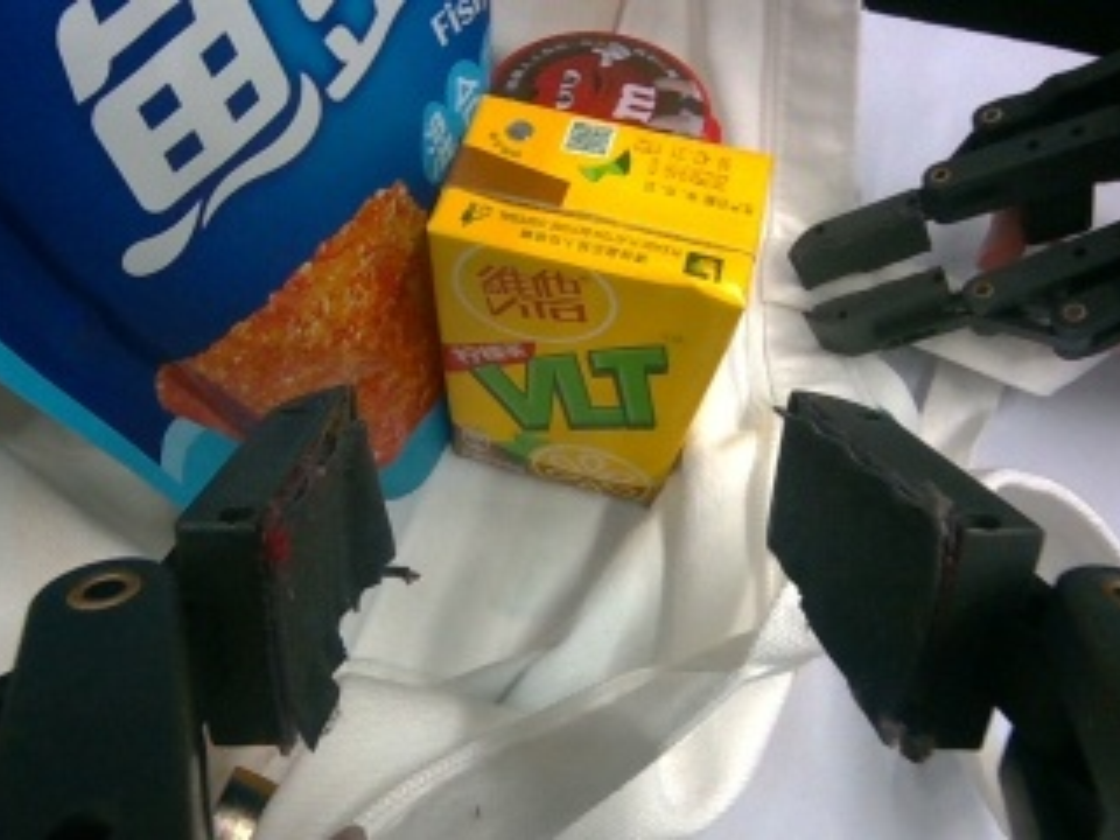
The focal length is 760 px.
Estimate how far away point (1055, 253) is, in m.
0.200
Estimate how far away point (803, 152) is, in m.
0.248
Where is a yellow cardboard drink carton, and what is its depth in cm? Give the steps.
Location: (596, 225)
Edges: (435, 261), (730, 335)
Apparent span = √((730 - 435)² + (335 - 261)²) = 304 px
Real span ≈ 6.0 cm
Distance from the camera = focal length × real span / apparent span = 760 × 6.0 / 304 = 15.0 cm
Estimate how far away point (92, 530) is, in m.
0.161
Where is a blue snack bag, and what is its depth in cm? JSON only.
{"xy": [120, 180], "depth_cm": 10.7}
